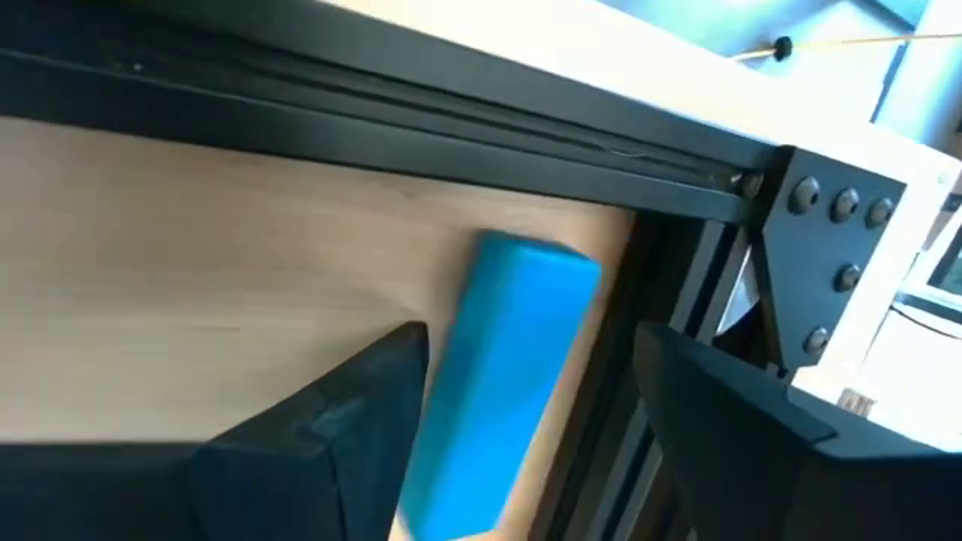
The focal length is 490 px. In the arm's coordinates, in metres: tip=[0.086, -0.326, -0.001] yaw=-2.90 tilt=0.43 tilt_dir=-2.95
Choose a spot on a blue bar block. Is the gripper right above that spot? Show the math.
Blue bar block: pixel (501, 380)
Spot straight below the gripper: (525, 348)
Error right in the picture ≈ -0.008 m
Error up in the picture ≈ -0.003 m
Picture right, in the arm's axes = (cos(yaw), sin(yaw)) = (cos(-2.90), sin(-2.90)) = (-0.971, -0.239)
Picture up, in the arm's axes = (-sin(yaw), cos(yaw)) = (0.239, -0.971)
Move = error right × picture right + error up × picture up = -0.008 × (-0.971, -0.239) + (-0.003) × (0.239, -0.971) = (0.007, 0.005) m
Target = tip + move = (0.086, -0.326) + (0.007, 0.005) = (0.093, -0.321) m
Length of the move = √(0.007² + 0.005²) = 0.009 m
Lined up (within 0.02 m)? 0.009 < 0.02, so yes
